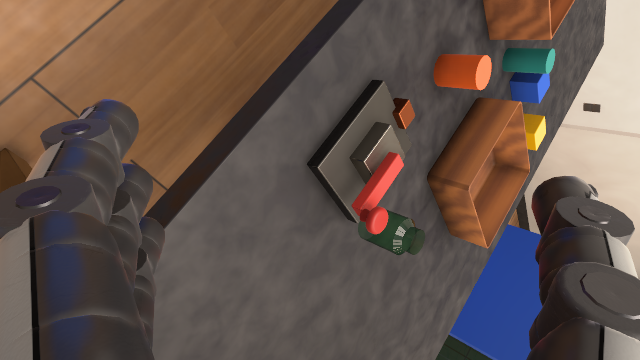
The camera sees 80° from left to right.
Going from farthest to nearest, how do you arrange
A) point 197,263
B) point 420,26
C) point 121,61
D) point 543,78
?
point 121,61, point 543,78, point 420,26, point 197,263

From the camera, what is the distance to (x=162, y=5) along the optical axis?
973mm

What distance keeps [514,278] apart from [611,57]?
4.376ft

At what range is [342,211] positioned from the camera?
0.46 metres

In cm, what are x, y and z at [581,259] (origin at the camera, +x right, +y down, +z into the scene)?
(6.4, 1.9, 9.4)

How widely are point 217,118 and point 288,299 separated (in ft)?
2.75

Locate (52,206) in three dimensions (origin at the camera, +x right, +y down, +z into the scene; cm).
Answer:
(-4.8, 0.5, 6.9)

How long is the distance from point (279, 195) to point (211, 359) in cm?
17.5

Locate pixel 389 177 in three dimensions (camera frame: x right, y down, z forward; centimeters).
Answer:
(7.4, -0.3, 40.9)

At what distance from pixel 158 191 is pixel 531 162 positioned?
0.98 meters

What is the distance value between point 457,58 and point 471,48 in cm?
9.9

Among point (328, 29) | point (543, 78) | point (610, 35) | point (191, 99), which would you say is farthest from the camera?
point (610, 35)

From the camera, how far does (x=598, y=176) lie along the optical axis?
2.52 metres

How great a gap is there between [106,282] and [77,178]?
0.03m

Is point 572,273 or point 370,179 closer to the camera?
point 572,273

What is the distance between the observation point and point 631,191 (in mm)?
2455

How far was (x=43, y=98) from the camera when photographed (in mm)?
852

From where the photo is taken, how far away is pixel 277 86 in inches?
14.54

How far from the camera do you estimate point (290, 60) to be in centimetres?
39.0

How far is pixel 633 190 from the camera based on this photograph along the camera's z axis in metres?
2.44

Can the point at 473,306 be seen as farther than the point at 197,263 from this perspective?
Yes

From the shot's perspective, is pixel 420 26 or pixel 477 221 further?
pixel 477 221

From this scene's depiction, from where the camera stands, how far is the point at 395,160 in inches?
16.10
